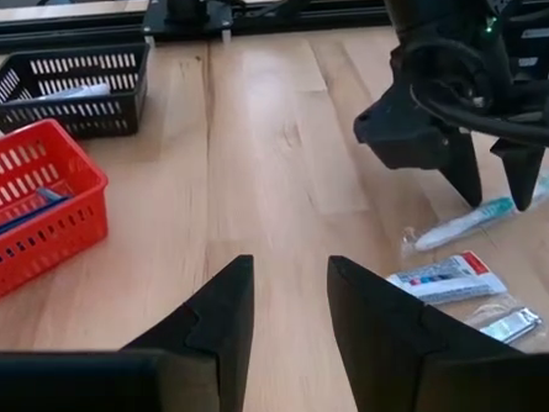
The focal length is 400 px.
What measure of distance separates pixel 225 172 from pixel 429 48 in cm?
19.4

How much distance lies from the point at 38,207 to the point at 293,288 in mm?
202

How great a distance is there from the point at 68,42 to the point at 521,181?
580 millimetres

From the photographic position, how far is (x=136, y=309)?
266mm

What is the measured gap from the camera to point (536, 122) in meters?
0.225

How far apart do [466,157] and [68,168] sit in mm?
330

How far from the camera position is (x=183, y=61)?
0.520 m

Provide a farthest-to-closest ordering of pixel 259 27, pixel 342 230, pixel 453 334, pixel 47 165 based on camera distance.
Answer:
1. pixel 259 27
2. pixel 47 165
3. pixel 342 230
4. pixel 453 334

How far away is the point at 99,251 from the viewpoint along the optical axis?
30.1 centimetres

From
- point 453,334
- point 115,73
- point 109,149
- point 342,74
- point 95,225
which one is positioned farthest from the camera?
point 342,74

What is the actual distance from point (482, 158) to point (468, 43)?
0.162 m

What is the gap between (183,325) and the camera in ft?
0.220

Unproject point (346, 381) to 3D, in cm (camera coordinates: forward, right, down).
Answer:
(23.3, 4.1, 10.2)

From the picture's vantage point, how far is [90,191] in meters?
0.266

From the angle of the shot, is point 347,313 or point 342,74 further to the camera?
point 342,74

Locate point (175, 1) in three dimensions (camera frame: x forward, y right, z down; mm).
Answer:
(542, -136, -281)

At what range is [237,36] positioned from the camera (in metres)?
0.570

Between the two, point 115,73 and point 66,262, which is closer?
point 66,262

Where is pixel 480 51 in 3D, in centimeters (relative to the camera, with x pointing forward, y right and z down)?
(24.4, 12.3, -9.3)

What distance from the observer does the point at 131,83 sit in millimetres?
459

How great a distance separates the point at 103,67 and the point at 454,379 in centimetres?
48.8

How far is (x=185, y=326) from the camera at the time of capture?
67mm

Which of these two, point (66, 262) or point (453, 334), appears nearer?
point (453, 334)
